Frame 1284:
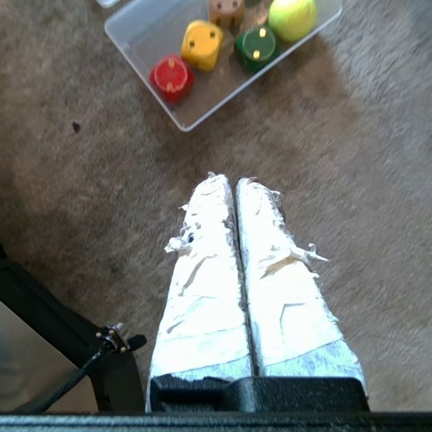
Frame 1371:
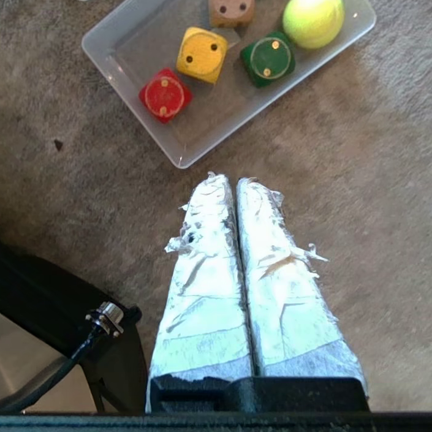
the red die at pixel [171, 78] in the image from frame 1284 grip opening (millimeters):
53
